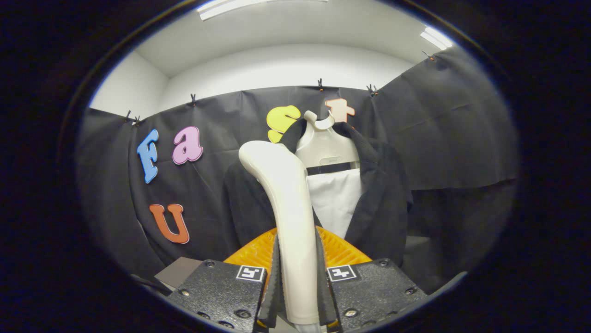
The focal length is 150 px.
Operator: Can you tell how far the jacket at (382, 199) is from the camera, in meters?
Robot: 0.246 m or so.
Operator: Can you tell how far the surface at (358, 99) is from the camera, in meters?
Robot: 0.889 m or so.
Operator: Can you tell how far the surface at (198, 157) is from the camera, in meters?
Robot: 0.617 m or so.
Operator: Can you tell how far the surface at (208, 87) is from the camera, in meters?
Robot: 0.700 m or so.
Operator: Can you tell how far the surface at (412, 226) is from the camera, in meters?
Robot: 0.692 m or so.
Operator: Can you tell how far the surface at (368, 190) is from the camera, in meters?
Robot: 0.242 m or so.
